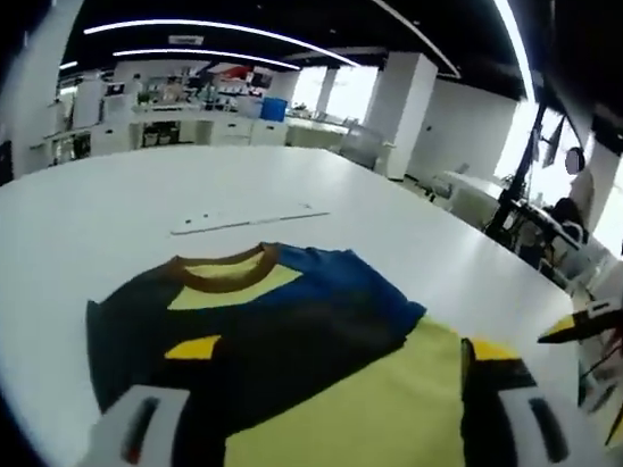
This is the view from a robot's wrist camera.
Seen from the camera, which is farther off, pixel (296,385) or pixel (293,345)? pixel (293,345)
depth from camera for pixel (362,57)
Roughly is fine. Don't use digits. four hundred seventy-four centimetres
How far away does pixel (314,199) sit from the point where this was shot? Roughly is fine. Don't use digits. fifty-two centimetres
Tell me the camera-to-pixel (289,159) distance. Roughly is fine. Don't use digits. eighty-one centimetres
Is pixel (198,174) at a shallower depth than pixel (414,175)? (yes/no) yes
